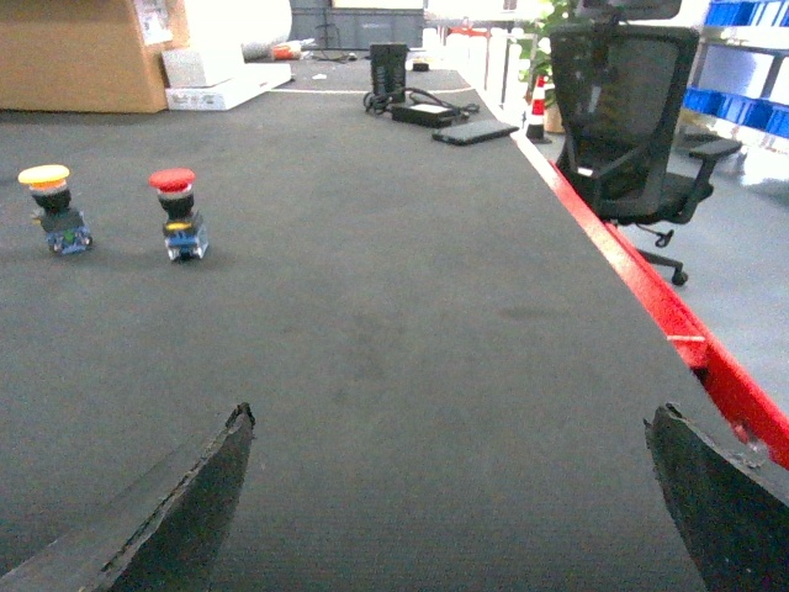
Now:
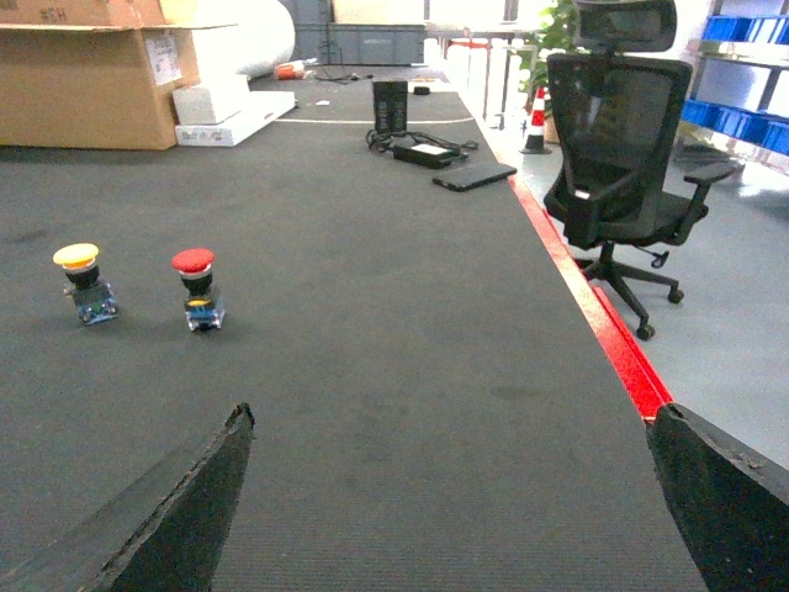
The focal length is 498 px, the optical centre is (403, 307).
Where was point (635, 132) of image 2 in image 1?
[639, 106]
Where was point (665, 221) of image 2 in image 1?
[669, 199]
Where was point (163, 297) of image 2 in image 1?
[142, 232]
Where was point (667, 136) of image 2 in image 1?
[672, 108]
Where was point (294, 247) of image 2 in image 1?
[285, 191]
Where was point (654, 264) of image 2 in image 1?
[658, 244]
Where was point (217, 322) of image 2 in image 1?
[199, 251]
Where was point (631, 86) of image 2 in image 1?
[636, 57]
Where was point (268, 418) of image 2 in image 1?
[251, 336]
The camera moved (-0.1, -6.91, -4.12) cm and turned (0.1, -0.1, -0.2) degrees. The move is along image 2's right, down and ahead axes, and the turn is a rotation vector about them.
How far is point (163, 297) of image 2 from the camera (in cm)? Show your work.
Match in image 1: (142, 232)
Lens distortion: small
Corrected for the turn = (142, 232) rotated by (-0.1, 0.1, 0.2) degrees = (143, 232)
Disparity in y = 232 - 297 = -65 px
Pixels from centre = 232 - 307 = -75 px
Depth = (focal length * move down - pixels from centre * move ahead) / disparity = (498 * (-6.91) - (-75) * (-4.12)) / (-65) = (-3441.18 - 309) / (-65) = -3750.18 / (-65) = 57.7 cm
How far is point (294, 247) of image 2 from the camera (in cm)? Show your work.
Match in image 1: (285, 191)
Lens distortion: small
Corrected for the turn = (285, 191) rotated by (-0.1, 0.1, 0.2) degrees = (286, 192)
Disparity in y = 192 - 247 = -55 px
Pixels from centre = 192 - 307 = -115 px
Depth = (focal length * move down - pixels from centre * move ahead) / disparity = (498 * (-6.91) - (-115) * (-4.12)) / (-55) = (-3441.18 - 473.8) / (-55) = -3914.98 / (-55) = 71.2 cm
